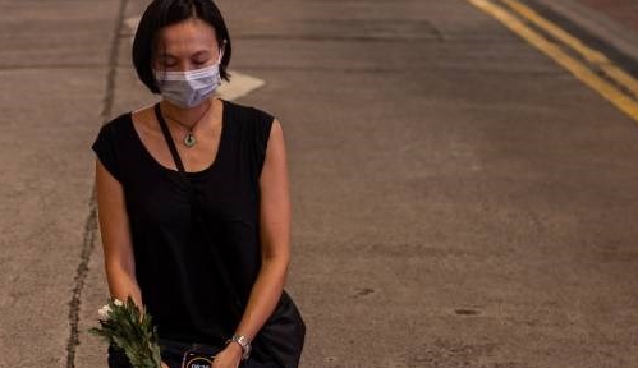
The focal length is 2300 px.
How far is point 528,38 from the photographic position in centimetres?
1611

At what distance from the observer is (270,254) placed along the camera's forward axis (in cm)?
621

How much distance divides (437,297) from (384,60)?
6.53 m

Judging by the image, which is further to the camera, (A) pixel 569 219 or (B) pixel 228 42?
(A) pixel 569 219

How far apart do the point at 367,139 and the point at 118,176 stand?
5529 mm

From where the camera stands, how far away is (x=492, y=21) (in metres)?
17.2

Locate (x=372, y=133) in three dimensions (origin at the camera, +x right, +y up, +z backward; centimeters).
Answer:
(28, 26, -1193)

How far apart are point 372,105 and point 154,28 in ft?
22.5

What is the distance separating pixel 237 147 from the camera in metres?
6.25

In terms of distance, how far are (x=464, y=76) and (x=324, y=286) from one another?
5815 mm

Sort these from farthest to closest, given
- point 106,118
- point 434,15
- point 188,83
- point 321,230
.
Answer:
point 434,15 > point 106,118 > point 321,230 > point 188,83

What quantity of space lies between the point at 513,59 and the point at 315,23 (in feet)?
7.30

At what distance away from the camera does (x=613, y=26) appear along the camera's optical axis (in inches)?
663

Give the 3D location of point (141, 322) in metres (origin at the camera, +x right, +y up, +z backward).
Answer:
(-0.46, -0.36, -5.98)

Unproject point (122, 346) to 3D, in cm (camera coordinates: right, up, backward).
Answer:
(-51, -43, -600)

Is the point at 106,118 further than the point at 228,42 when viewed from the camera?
Yes

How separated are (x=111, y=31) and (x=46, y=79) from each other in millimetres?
2390

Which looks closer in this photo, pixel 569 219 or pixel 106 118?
pixel 569 219

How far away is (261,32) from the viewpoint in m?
16.2

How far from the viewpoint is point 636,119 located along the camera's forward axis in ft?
41.2

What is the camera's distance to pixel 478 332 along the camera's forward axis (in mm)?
7855

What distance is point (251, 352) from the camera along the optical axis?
6.23m

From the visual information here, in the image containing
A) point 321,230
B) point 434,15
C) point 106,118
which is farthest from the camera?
point 434,15
